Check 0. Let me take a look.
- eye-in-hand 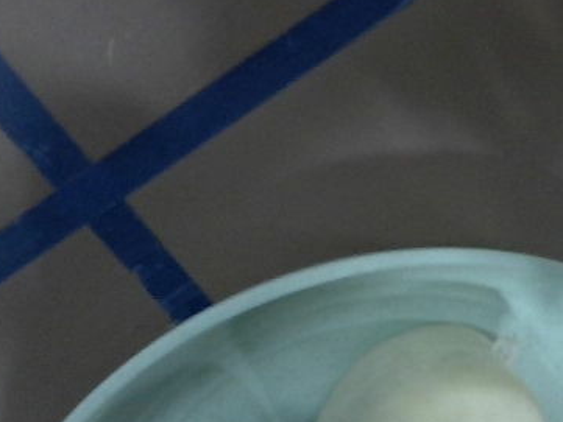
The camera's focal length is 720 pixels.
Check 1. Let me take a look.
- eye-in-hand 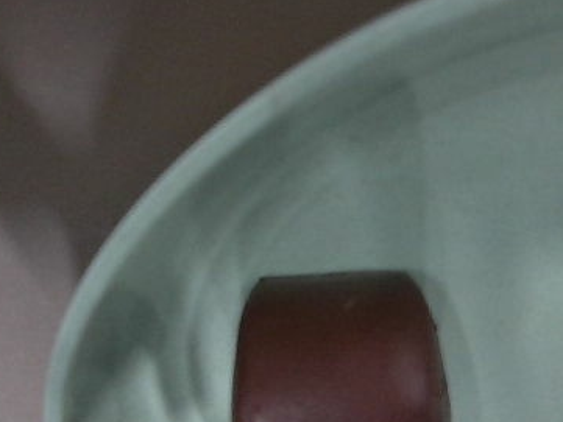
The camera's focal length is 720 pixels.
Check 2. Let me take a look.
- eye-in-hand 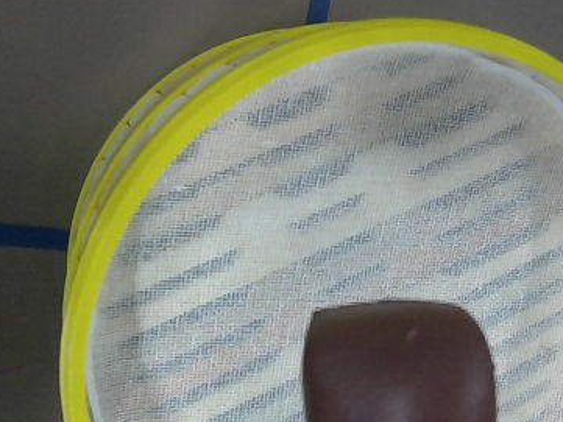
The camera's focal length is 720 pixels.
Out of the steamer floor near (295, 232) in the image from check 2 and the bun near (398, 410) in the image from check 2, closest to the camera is the bun.
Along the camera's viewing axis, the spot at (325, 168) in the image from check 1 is one hundred sixteen millimetres out.
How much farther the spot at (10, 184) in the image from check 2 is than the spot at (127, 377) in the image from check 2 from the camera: sixty-five millimetres.
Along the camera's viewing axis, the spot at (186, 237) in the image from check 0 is one hundred sixty-seven millimetres out.
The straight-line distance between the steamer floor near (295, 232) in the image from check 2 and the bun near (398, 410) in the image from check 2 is one hundred thirty-eight millimetres.
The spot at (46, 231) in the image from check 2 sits three hundred twenty-three millimetres from the camera.
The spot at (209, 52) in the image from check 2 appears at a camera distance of three hundred fourteen millimetres.
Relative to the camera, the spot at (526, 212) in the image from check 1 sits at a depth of one hundred twenty-four millimetres.
